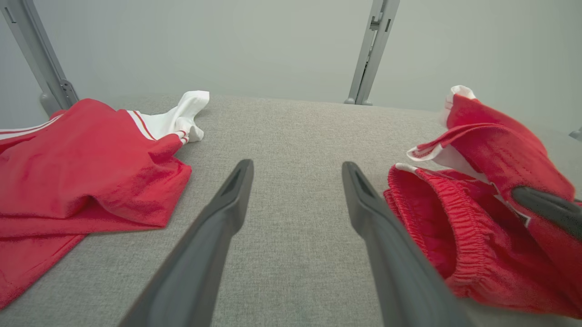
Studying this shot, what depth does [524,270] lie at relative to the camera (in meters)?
0.138

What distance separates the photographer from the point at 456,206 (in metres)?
0.157

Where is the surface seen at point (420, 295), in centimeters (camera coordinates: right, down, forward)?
(3.2, 3.4, 5.3)

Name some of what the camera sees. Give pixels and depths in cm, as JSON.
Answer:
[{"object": "garment", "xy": [477, 227], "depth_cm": 14.8}]

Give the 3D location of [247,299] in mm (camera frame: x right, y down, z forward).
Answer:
(-31, 104, 159)

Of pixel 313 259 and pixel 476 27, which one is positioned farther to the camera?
pixel 476 27

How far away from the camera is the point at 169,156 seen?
0.693 feet

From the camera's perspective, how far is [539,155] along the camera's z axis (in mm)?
135

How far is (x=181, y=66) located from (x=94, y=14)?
0.260m

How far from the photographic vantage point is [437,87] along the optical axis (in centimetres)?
78.3

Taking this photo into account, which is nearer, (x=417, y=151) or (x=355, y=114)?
(x=417, y=151)

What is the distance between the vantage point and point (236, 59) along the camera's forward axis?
70.3 cm

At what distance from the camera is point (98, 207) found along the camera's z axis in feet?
0.586

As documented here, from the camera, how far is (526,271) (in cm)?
13.8

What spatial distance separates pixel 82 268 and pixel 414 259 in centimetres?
22.5

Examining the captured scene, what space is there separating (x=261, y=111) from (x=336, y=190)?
19.8 centimetres

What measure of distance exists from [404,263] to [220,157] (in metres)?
0.238

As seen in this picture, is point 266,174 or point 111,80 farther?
point 111,80
